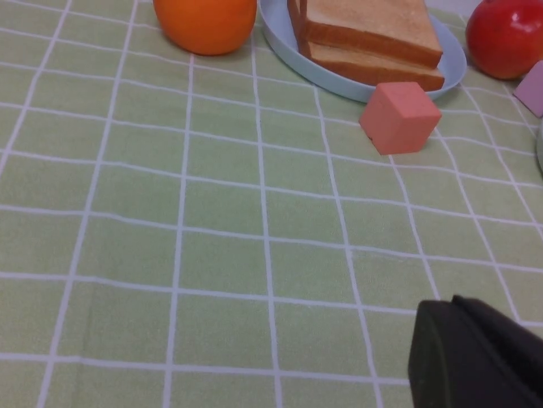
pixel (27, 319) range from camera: 0.218 meters
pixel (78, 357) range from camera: 0.213 meters
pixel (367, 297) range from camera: 0.277 meters
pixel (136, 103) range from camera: 0.333 meters
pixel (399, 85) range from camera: 0.367 meters
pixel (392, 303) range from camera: 0.280 meters
